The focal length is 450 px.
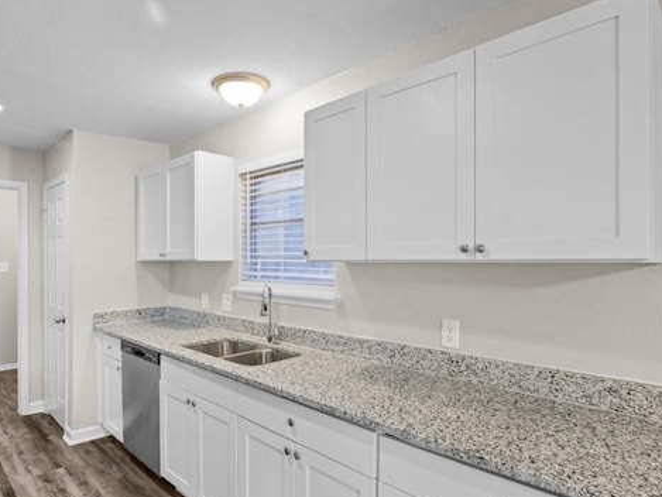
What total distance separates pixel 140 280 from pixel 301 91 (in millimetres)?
2067

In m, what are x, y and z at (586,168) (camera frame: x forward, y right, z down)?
(1.39, 0.72, -0.23)

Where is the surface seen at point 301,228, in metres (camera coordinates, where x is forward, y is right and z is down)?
(2.76, -0.19, -0.12)

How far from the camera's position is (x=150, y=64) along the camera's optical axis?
2.26 meters

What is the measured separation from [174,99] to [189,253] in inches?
39.0

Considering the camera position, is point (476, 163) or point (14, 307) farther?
point (14, 307)

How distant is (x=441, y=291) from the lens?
2.07 m

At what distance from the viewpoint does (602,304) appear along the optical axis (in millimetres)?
1641

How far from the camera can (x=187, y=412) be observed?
7.61 ft

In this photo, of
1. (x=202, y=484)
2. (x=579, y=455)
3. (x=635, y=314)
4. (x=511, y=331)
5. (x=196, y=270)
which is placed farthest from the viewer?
(x=196, y=270)

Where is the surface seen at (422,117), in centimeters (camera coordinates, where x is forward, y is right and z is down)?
(176, 33, -49)

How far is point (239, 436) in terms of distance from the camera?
199 cm

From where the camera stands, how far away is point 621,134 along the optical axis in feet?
4.39

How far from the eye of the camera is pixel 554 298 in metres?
1.75

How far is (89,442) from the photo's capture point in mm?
3191

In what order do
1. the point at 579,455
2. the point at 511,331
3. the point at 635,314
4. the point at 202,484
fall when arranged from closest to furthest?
the point at 579,455, the point at 635,314, the point at 511,331, the point at 202,484

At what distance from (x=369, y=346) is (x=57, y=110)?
250 cm

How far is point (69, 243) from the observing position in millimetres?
3234

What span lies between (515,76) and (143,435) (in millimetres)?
2741

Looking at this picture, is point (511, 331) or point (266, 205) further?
point (266, 205)

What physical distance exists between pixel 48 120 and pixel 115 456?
95.2 inches

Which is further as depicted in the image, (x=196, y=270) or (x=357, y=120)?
(x=196, y=270)

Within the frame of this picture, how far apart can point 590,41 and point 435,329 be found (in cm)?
120
